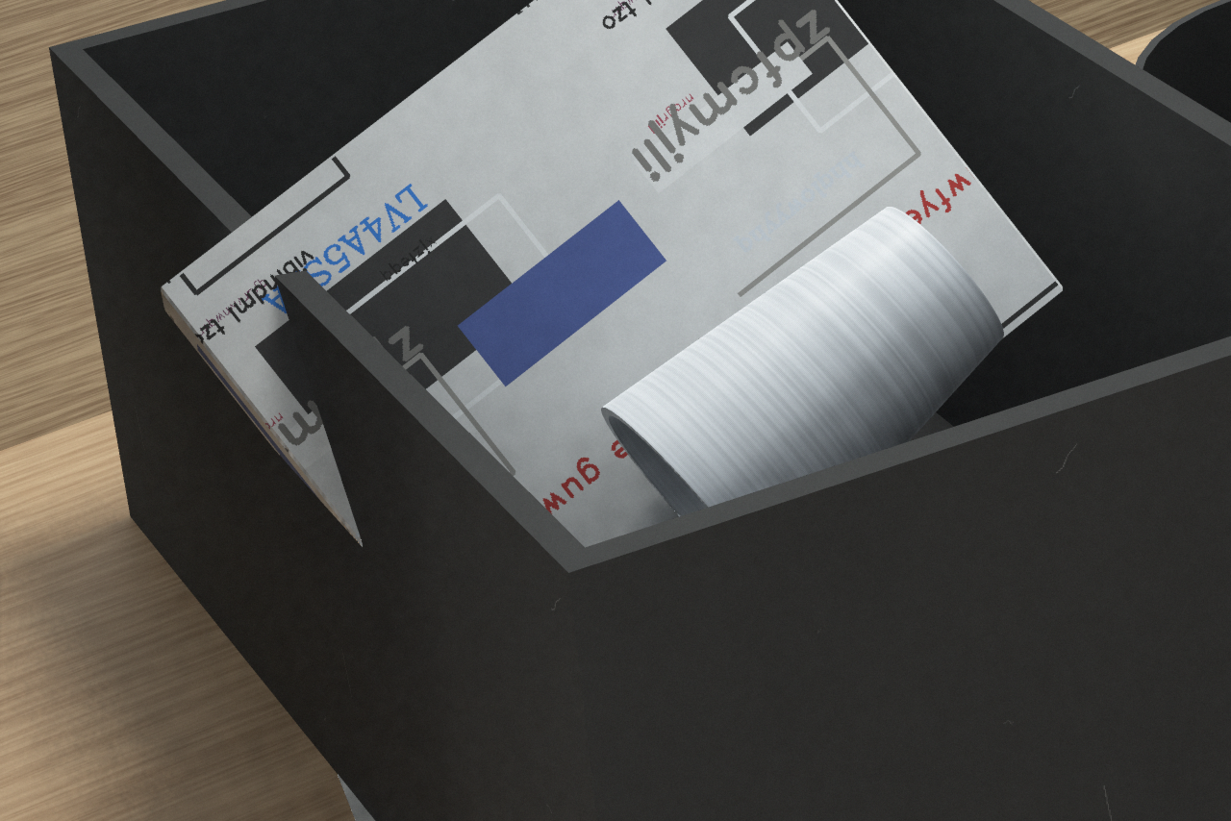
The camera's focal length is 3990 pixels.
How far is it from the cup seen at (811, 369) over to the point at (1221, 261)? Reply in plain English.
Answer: About 6.0 inches apart.
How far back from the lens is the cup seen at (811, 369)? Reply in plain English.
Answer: Depth: 40.8 inches.
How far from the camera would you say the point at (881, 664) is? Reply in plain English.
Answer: That's 39.0 inches.
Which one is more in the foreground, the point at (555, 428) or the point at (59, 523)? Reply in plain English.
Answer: Looks like the point at (555, 428).
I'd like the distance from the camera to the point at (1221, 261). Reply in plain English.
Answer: Maybe 44.4 inches.
